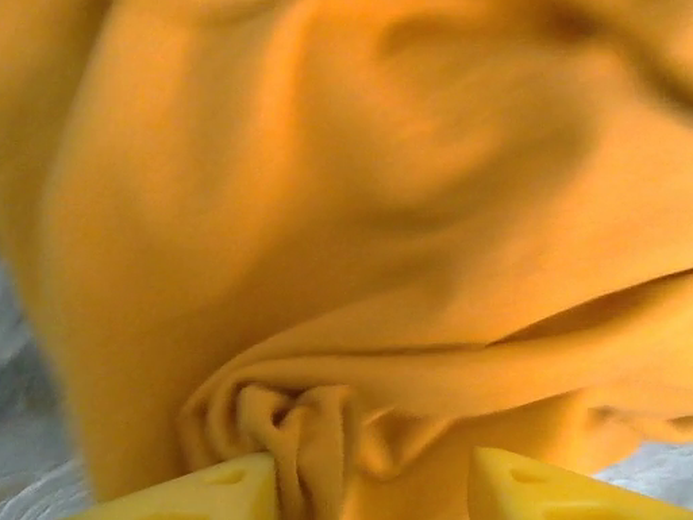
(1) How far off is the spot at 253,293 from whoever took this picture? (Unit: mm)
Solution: The depth is 117 millimeters.
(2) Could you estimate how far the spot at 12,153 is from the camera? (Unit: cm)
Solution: It's about 11.6 centimeters away.
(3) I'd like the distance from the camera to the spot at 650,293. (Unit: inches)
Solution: It's about 4.8 inches away.
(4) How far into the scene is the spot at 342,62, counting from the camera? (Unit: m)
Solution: Maybe 0.119 meters.
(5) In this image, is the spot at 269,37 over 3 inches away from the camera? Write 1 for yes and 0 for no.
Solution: 1
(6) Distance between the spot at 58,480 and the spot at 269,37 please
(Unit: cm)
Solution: I'd say 11.9 centimeters.
